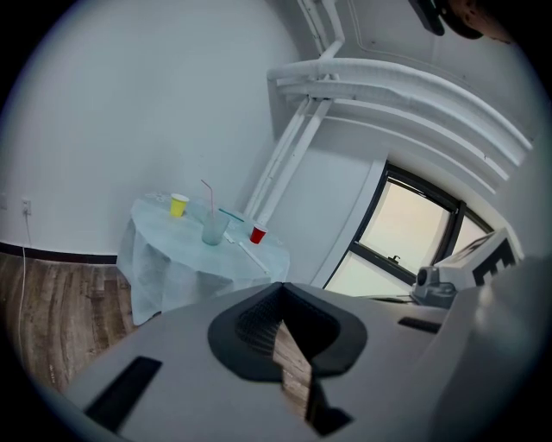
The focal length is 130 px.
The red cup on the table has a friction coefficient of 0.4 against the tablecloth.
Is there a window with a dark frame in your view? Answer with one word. Yes
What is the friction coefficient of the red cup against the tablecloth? The red cup's friction coefficient against the tablecloth is 0.4.
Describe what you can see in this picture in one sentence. A tilted wide-angle view shows a round table covered with a pale cloth, holding a yellow cup, a clear cup and a red cup, in a white-walled room with a wood-look floor, overhead pipes and a dark-framed window.
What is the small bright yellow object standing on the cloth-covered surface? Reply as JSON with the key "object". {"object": "cup"}
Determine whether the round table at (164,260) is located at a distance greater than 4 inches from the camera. Yes
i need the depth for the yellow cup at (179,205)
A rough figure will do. 17 inches
